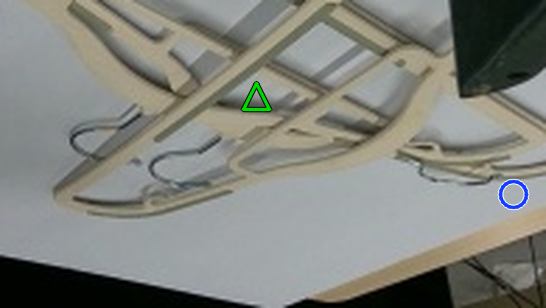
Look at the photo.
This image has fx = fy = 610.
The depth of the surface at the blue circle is 46.2 centimetres.
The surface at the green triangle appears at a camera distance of 34.4 centimetres.
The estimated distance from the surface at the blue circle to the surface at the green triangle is 23.3 centimetres.
